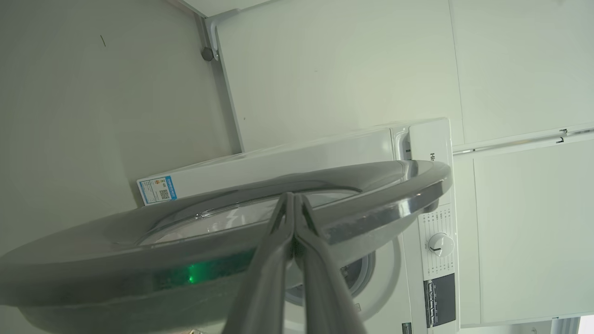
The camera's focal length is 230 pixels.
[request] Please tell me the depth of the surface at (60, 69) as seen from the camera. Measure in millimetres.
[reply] 510 millimeters or so.
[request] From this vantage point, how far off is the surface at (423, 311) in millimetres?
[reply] That's 496 millimeters.
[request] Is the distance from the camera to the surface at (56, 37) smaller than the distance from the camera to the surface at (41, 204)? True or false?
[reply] False
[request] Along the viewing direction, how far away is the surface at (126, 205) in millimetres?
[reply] The surface at (126, 205) sits about 597 millimeters away.
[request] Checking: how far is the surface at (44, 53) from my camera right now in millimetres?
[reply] Around 480 millimeters.
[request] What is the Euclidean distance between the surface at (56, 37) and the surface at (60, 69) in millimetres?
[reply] Roughly 85 millimeters in a straight line.
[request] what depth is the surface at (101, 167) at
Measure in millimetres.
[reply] Close to 565 millimeters.
